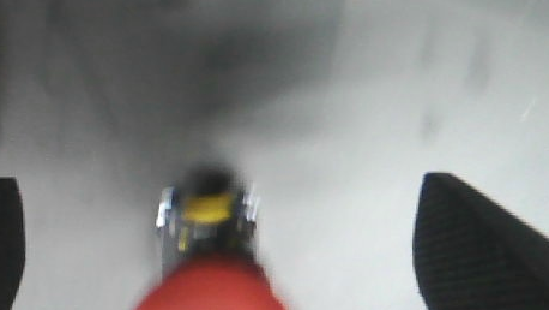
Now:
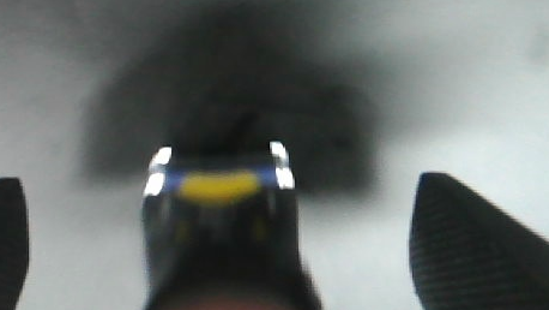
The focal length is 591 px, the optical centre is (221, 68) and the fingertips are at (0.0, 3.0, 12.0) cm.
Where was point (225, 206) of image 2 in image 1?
[210, 226]
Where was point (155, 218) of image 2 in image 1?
[164, 235]
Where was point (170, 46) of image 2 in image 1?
[174, 123]
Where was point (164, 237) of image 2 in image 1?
[172, 248]
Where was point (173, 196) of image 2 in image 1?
[177, 218]
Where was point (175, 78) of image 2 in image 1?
[177, 145]
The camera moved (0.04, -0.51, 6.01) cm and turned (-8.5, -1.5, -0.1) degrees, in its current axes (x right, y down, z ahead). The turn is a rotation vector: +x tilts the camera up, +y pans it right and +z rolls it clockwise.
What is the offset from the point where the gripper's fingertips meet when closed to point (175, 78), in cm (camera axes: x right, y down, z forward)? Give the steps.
Match in image 1: (177, 145)
Lens distortion: small, but the parallax is too slight for a reliable depth
Estimated depth ≈ 14.0 cm
Right of the camera = (x − centre x) × depth / focal length = (175 − 221) × 14.0 / 591 = -1.1 cm
Down from the camera = (y − centre y) × depth / focal length = (78 − 68) × 14.0 / 591 = 0.2 cm
Offset = (right, down, depth) − fingertips = (-1.1, 0.2, 14.0) − (0.0, 3.0, 12.0) = (-1.1, -2.8, 2.0) cm
Between the fingers? no
